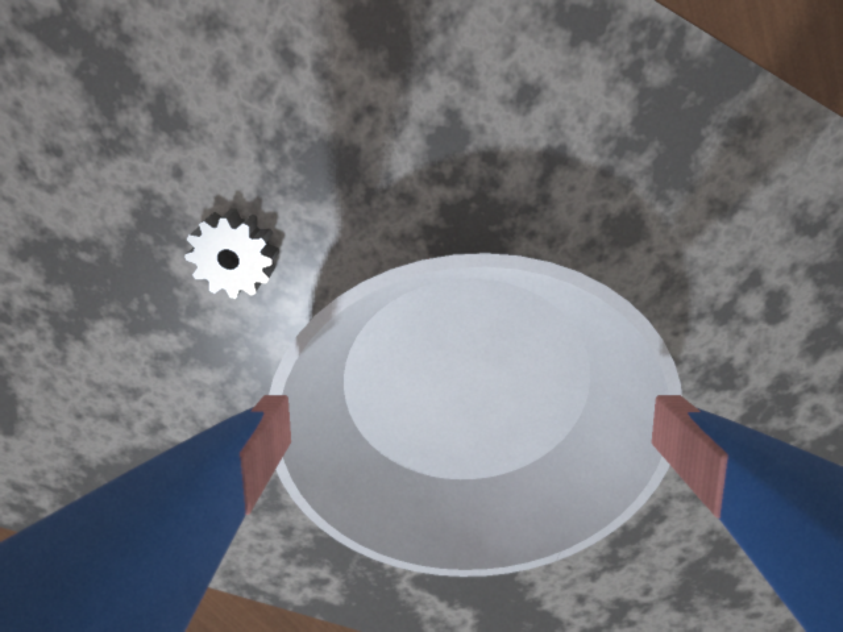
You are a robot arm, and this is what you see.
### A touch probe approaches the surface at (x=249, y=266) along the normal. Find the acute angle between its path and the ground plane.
About 90 deg

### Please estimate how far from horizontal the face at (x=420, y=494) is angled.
About 57 deg

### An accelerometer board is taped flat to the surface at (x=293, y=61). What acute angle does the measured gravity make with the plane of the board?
About 90 deg

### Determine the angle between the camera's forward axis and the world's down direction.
About 28 deg

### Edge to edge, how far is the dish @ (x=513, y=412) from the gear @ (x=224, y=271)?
About 2.7 centimeters

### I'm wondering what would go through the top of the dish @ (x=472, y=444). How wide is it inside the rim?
About 13.7 centimeters

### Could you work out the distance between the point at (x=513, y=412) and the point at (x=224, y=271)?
About 12.7 centimeters

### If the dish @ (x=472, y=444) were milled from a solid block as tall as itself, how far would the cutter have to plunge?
About 3.2 centimeters

